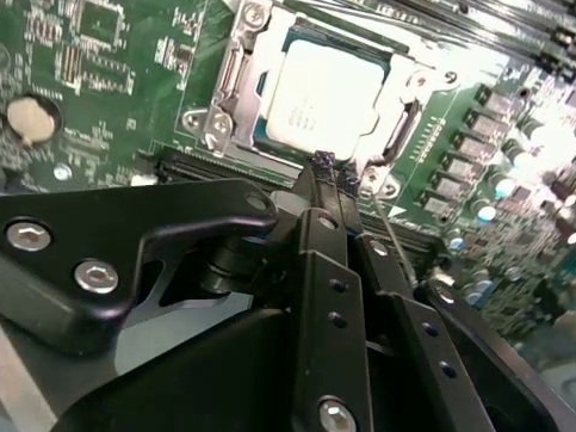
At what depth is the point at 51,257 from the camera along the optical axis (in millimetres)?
71

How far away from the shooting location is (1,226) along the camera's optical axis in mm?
72

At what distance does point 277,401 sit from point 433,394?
0.026 meters

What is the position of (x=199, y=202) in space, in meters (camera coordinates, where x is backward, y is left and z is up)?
(-0.102, 0.019, 0.003)

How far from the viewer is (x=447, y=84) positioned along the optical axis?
7.60 inches

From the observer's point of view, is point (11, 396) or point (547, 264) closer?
point (11, 396)

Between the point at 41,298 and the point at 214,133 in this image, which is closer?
the point at 41,298

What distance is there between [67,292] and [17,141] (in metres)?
0.180

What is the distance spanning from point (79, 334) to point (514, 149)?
0.635 feet

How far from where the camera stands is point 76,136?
0.697 feet

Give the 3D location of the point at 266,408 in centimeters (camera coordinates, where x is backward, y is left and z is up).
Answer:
(-6.8, 0.3, -2.8)

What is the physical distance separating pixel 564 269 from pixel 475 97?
0.356 ft

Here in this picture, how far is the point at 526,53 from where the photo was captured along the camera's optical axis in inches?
7.24

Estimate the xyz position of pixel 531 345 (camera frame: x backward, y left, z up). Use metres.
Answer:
(-0.259, -0.134, -0.072)

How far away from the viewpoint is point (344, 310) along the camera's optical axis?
86 mm

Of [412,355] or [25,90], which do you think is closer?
[412,355]

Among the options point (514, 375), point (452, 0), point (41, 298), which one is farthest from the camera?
point (452, 0)

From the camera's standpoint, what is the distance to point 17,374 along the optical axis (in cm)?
6.7

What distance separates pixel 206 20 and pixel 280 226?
0.107 metres

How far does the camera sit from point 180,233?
9.2 cm

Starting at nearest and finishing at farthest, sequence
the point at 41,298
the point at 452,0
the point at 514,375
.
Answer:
the point at 41,298
the point at 514,375
the point at 452,0

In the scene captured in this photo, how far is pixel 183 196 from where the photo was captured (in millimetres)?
101

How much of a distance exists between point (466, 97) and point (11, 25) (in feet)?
0.615
